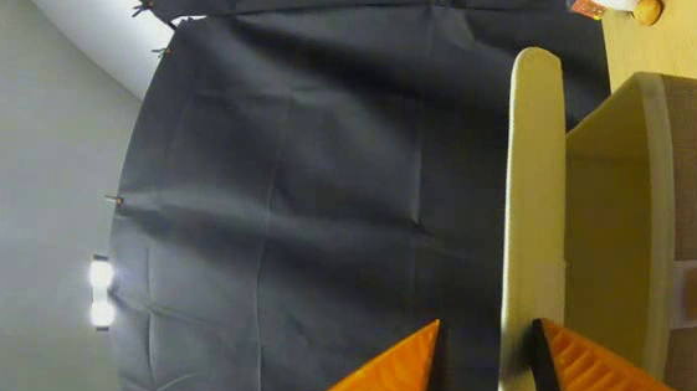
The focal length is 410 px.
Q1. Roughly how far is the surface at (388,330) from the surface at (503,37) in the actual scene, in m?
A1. approximately 0.84 metres

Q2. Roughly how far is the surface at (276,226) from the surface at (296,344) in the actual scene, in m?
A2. approximately 0.33 metres

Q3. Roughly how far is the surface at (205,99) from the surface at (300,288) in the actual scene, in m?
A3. approximately 0.69 metres

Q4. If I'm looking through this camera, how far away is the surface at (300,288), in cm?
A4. approximately 96 centimetres

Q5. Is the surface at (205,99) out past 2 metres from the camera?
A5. no

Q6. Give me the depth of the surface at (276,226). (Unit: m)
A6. approximately 1.01 metres

